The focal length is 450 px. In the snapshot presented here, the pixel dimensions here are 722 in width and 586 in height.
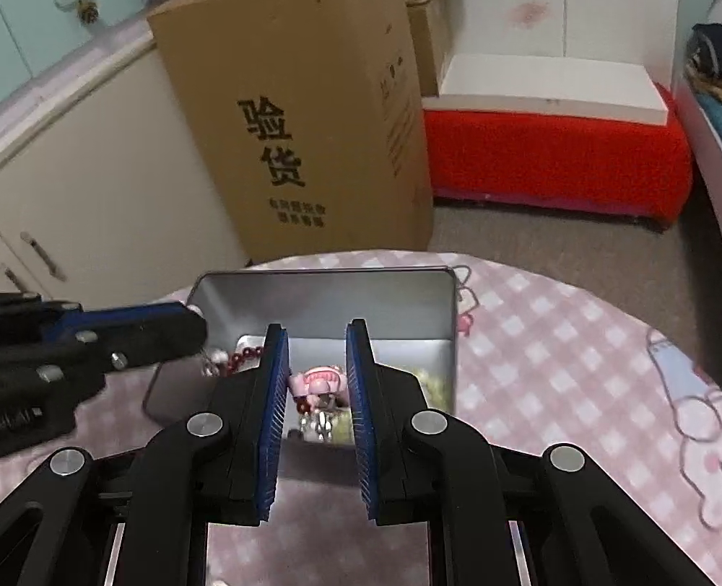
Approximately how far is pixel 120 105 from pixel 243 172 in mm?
331

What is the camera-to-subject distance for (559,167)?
1.100m

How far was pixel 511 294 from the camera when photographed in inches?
11.15

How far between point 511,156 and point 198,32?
33.25 inches

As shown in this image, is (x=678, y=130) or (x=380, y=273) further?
(x=678, y=130)

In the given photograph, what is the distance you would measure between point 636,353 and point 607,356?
0.80 inches

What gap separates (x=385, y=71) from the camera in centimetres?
77.5

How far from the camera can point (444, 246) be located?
4.273 feet

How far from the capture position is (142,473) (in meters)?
0.065

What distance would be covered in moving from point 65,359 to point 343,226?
0.923 meters

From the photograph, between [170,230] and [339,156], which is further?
[170,230]

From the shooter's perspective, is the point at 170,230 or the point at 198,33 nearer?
the point at 198,33

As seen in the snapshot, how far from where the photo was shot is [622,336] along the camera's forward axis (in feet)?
0.805

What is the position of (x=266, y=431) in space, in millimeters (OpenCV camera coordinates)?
(-18, 28, 83)

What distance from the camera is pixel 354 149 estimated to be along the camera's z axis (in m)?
0.836

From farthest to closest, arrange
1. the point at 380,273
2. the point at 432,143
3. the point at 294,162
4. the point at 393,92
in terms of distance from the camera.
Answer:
the point at 432,143 > the point at 294,162 > the point at 393,92 > the point at 380,273

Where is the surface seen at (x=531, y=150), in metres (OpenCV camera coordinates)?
(0.462, -0.364, 1.091)

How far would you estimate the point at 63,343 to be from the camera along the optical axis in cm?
11.4

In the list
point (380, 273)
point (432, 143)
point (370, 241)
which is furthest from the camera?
point (432, 143)

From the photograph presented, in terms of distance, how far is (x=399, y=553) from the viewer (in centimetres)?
19.7

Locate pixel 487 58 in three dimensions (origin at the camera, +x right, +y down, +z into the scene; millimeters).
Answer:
(417, -717, 1223)

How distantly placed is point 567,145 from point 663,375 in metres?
0.989

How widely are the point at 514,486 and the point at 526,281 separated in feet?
0.768
